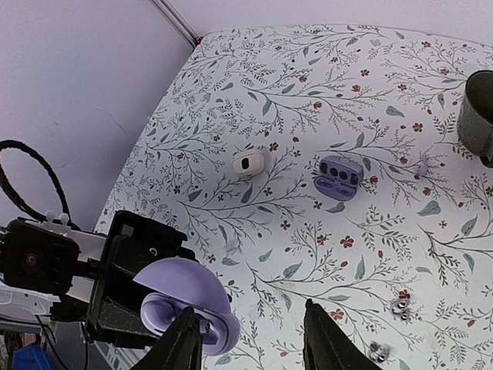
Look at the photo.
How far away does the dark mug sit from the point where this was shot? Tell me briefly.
Roughly 22.5 cm from the viewpoint.
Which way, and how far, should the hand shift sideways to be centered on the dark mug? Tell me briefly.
Looks like 26.5 cm to the right.
